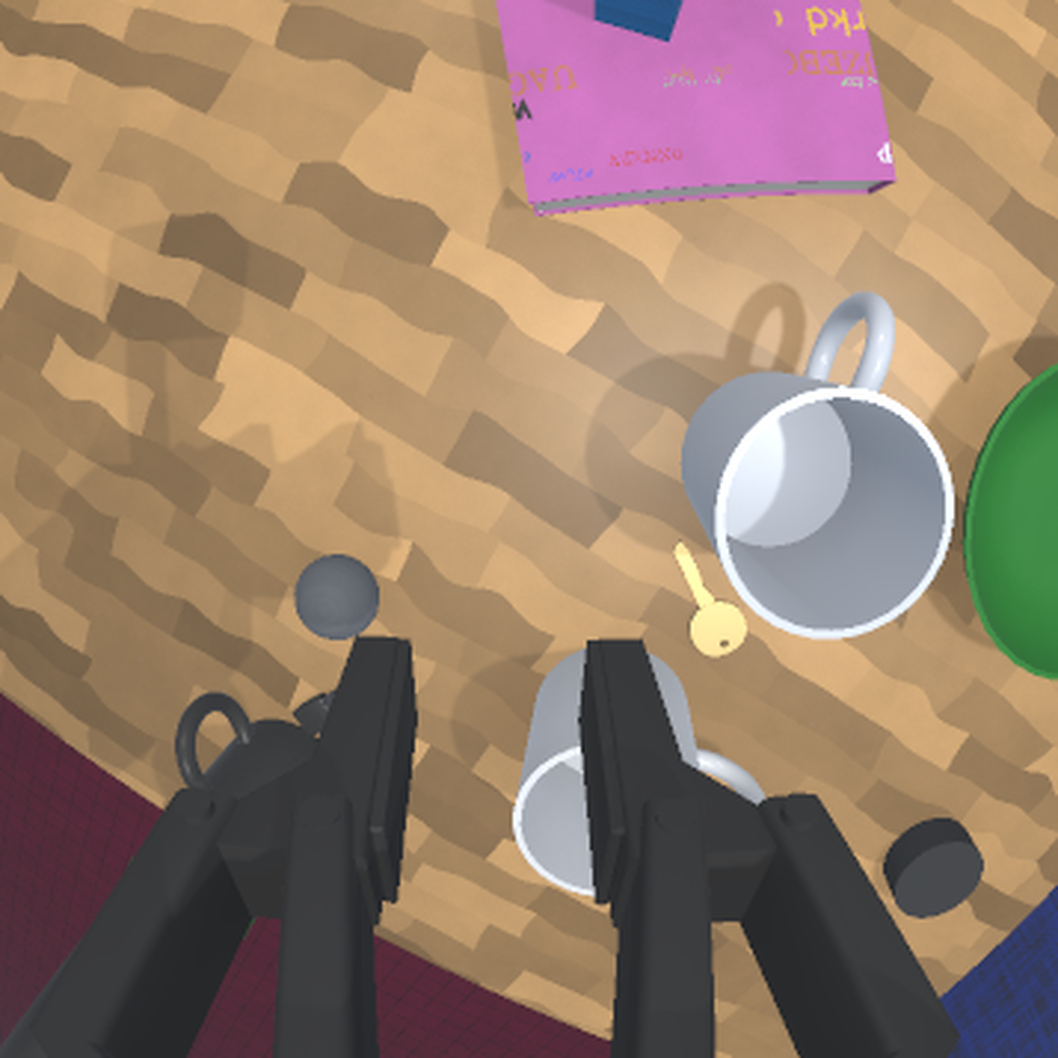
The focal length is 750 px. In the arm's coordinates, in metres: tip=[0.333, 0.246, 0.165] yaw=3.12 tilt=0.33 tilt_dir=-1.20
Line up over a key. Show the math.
Key: at (709, 611)
Going straight down, the gripper lands at: (567, 454)
Error right in the picture ≈ 0.068 m
Error up in the picture ≈ -0.070 m
Picture right, in the arm's axes = (cos(yaw), sin(yaw)) = (cos(3.12), sin(3.12)) = (-1.000, 0.022)
Picture up, in the arm's axes = (-sin(yaw), cos(yaw)) = (-0.022, -1.000)
Move = error right × picture right + error up × picture up = 0.068 × (-1.000, 0.022) + (-0.070) × (-0.022, -1.000) = (-0.066, 0.071) m
Target = tip + move = (0.333, 0.246) + (-0.066, 0.071) = (0.267, 0.317) m
Distance to move = √((-0.066)² + 0.071²) = 0.097 m
Already lined up (within 0.02 m)? 0.097 ≥ 0.02, so no
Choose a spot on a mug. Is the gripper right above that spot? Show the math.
Mug: at (822, 487)
Going straight down, the gripper lands at: (567, 454)
Error right in the picture ≈ 0.114 m
Error up in the picture ≈ -0.009 m
Picture right, in the arm's axes = (cos(yaw), sin(yaw)) = (cos(3.12), sin(3.12)) = (-1.000, 0.022)
Picture up, in the arm's axes = (-sin(yaw), cos(yaw)) = (-0.022, -1.000)
Move = error right × picture right + error up × picture up = 0.114 × (-1.000, 0.022) + (-0.009) × (-0.022, -1.000) = (-0.114, 0.012) m
Target = tip + move = (0.333, 0.246) + (-0.114, 0.012) = (0.219, 0.258) m
Distance to move = √((-0.114)² + 0.012²) = 0.115 m
Lined up (within 0.02 m)? 0.115 ≥ 0.02, so no
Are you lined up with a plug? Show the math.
Plug: at (312, 712)
Going straight down, the gripper lands at: (567, 454)
Error right in the picture ≈ -0.126 m
Error up in the picture ≈ -0.135 m
Picture right, in the arm's axes = (cos(yaw), sin(yaw)) = (cos(3.12), sin(3.12)) = (-1.000, 0.022)
Picture up, in the arm's axes = (-sin(yaw), cos(yaw)) = (-0.022, -1.000)
Move = error right × picture right + error up × picture up = -0.126 × (-1.000, 0.022) + (-0.135) × (-0.022, -1.000) = (0.129, 0.132) m
Target = tip + move = (0.333, 0.246) + (0.129, 0.132) = (0.462, 0.378) m
Distance to move = √(0.129² + 0.132²) = 0.185 m
Lined up (within 0.02 m)? 0.185 ≥ 0.02, so no
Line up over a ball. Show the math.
Ball: at (336, 597)
Going straight down, the gripper lands at: (567, 454)
Error right in the picture ≈ -0.097 m
Error up in the picture ≈ -0.059 m
Picture right, in the arm's axes = (cos(yaw), sin(yaw)) = (cos(3.12), sin(3.12)) = (-1.000, 0.022)
Picture up, in the arm's axes = (-sin(yaw), cos(yaw)) = (-0.022, -1.000)
Move = error right × picture right + error up × picture up = -0.097 × (-1.000, 0.022) + (-0.059) × (-0.022, -1.000) = (0.098, 0.057) m
Target = tip + move = (0.333, 0.246) + (0.098, 0.057) = (0.431, 0.303) m
Distance to move = √(0.098² + 0.057²) = 0.113 m
Already lined up (within 0.02 m)? 0.113 ≥ 0.02, so no
